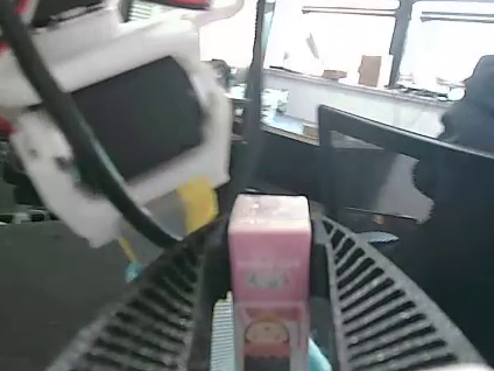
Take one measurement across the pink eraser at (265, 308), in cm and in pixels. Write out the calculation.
True span: about 1.7 cm
Edge pixels: (233, 308), (309, 308)
Span in pixels = 309 - 233 = 76 px
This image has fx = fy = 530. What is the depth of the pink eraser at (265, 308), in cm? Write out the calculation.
Distance = focal length * true span / span in pixels = 530 * 1.7 / 76 = 11.9 cm
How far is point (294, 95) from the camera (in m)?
3.251
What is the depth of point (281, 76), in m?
3.311
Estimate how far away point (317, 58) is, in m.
3.309
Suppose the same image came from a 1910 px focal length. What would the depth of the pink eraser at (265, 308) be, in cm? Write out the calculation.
Distance = focal length * true span / span in pixels = 1910 * 1.7 / 76 = 42.7 cm
